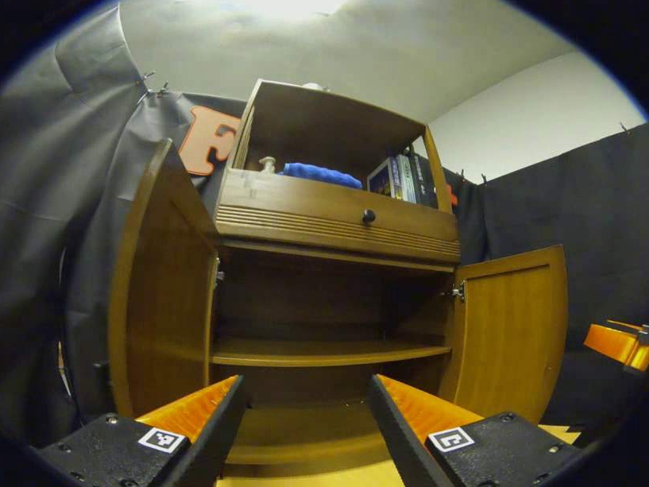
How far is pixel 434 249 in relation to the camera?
0.531m

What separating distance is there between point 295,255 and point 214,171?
55.5 cm

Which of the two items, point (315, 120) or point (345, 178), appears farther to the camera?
point (315, 120)

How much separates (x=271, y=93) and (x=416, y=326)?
0.870 m

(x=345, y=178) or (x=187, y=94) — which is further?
(x=187, y=94)

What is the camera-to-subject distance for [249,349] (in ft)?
1.491

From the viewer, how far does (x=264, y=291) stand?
0.696 meters

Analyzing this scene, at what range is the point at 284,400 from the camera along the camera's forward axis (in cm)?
64.9

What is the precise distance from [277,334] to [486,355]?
1.829 feet

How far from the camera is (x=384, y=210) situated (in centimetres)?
51.6

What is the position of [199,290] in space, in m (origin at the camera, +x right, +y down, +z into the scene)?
(-0.162, 0.067, 0.296)

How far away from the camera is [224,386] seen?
0.380ft

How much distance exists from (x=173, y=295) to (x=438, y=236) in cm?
54.0

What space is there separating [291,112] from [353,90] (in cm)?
172.4

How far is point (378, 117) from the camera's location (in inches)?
28.31

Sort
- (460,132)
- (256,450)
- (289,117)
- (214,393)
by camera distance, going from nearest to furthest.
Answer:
1. (214,393)
2. (256,450)
3. (289,117)
4. (460,132)

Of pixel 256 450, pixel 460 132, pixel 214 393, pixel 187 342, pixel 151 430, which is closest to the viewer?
pixel 151 430

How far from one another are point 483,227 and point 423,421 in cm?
148.5

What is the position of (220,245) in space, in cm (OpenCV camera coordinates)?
(-16.7, 0.1, 38.4)

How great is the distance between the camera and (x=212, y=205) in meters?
0.749

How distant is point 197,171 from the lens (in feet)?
2.405

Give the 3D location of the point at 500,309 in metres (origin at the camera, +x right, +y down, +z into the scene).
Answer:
(0.369, 0.144, 0.417)

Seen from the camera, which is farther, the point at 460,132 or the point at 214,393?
the point at 460,132
